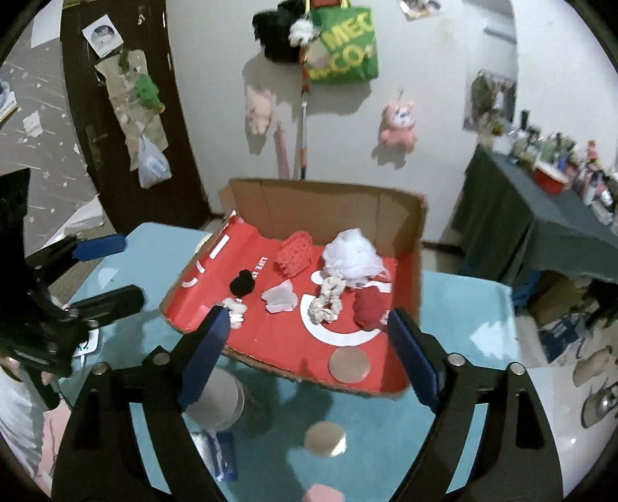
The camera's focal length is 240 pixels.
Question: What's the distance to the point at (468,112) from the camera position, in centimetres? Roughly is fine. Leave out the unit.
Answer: 81

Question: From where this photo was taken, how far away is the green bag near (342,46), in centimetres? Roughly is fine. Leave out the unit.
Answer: 69

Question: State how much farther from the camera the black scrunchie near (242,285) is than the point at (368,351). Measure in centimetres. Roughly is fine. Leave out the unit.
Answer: 8

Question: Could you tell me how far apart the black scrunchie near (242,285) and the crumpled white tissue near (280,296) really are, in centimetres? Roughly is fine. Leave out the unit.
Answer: 7

